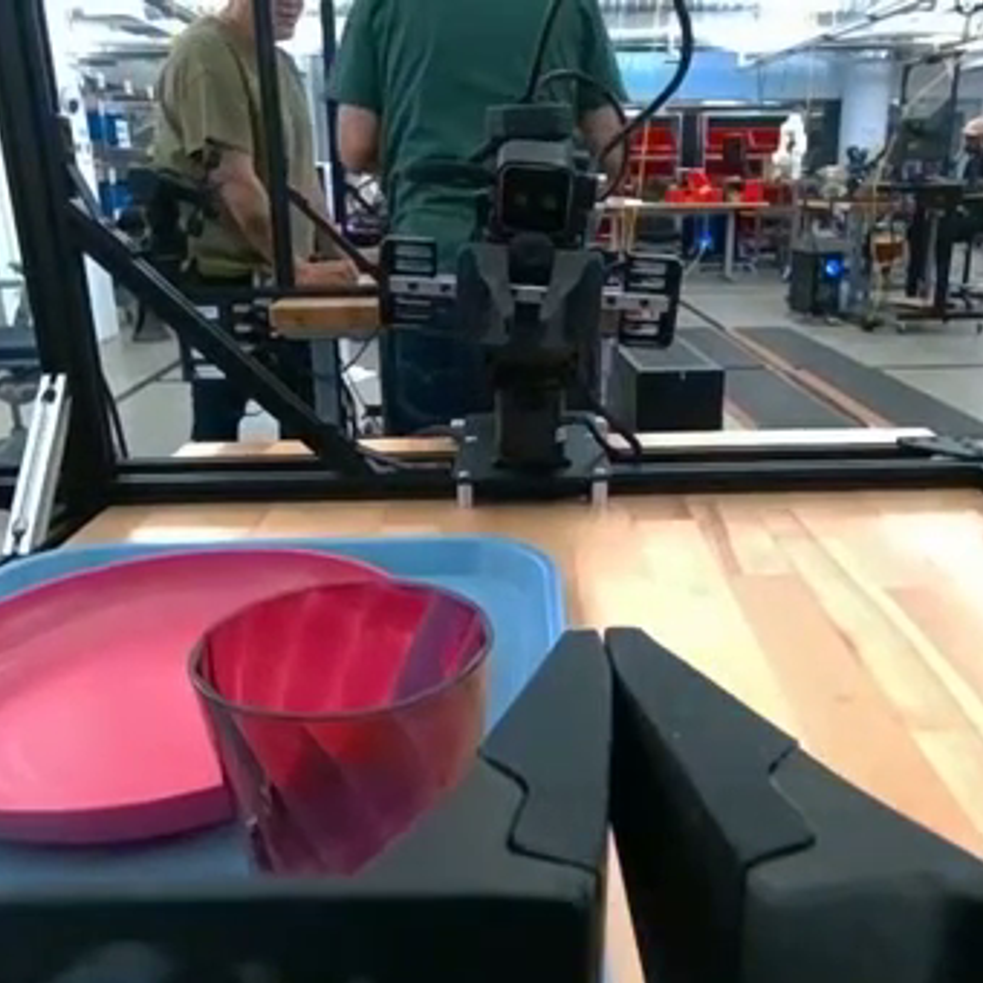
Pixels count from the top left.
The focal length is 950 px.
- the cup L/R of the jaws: Left.
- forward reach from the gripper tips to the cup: 18.5 centimeters.
